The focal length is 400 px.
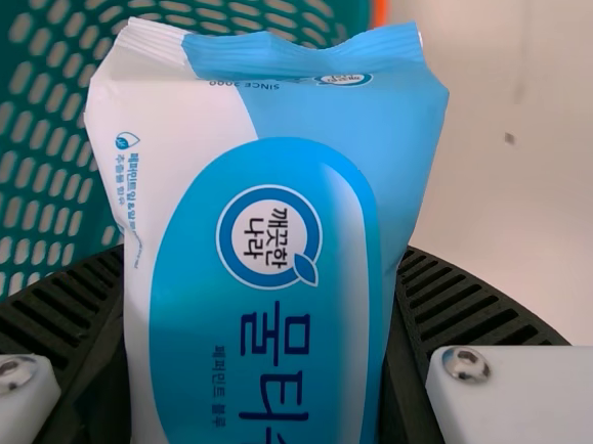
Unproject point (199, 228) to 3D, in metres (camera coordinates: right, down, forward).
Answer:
(-0.020, 0.001, 0.081)

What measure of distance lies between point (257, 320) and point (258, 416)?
0.020 meters

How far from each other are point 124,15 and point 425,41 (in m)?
0.259

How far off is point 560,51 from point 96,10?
0.369 m

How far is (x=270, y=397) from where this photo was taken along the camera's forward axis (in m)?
0.082

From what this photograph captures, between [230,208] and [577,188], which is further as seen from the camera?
[577,188]

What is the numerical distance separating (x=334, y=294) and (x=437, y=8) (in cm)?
30.0

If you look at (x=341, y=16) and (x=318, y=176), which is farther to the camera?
(x=341, y=16)

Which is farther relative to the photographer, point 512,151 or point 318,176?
point 512,151

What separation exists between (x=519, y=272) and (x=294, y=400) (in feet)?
0.839

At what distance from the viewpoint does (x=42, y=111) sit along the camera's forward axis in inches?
12.38

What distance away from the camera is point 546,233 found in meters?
0.284

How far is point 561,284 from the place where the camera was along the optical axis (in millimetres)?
281

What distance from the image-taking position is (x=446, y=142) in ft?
0.962

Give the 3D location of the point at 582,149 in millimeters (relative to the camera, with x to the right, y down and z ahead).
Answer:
(207, -52, 288)

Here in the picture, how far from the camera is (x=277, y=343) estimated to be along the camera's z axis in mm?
81

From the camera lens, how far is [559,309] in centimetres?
28.0

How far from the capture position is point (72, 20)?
312 mm

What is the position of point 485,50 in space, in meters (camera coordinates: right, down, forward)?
(0.143, -0.129, 0.297)

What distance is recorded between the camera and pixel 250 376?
8.2 cm

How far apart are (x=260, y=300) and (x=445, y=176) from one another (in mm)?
244
